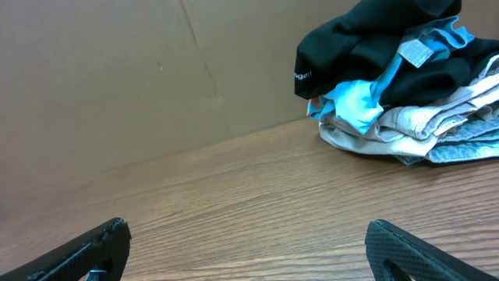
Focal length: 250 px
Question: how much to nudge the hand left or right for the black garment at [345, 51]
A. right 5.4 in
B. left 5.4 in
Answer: A

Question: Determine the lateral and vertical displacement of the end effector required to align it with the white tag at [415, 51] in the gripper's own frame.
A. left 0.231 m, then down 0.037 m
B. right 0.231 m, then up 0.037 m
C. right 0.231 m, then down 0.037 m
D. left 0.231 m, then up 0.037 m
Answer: B

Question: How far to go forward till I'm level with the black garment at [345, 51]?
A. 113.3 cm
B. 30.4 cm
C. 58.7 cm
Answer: B

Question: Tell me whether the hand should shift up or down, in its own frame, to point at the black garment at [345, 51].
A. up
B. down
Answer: A

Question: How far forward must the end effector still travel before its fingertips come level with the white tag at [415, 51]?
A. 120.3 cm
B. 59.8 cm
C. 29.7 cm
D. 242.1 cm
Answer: C

